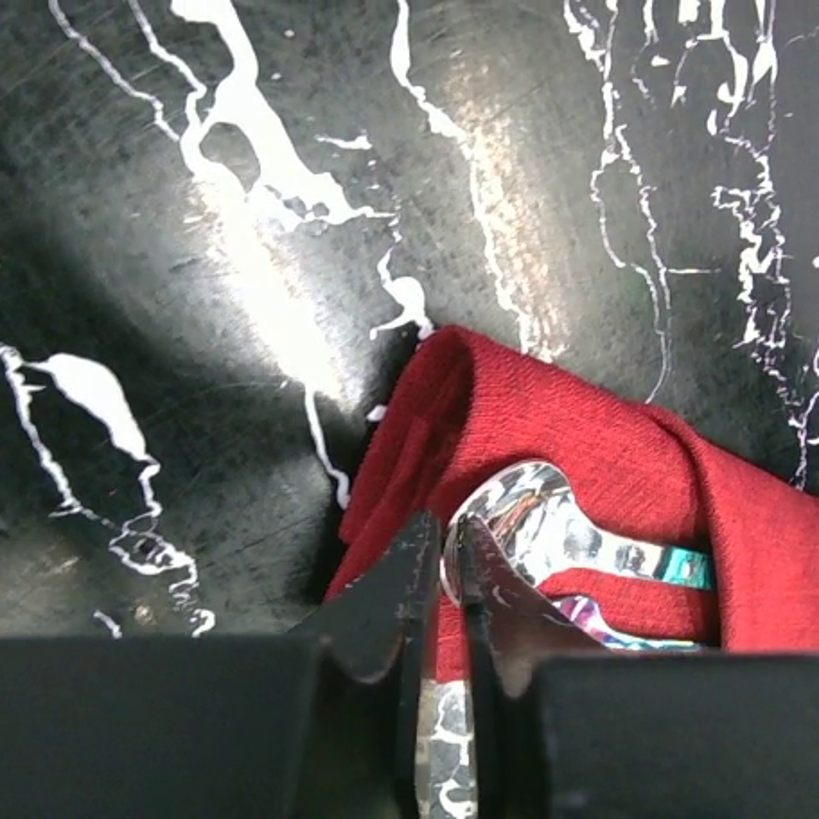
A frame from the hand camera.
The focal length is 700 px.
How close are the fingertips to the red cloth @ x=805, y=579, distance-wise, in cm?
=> 18.1 cm.
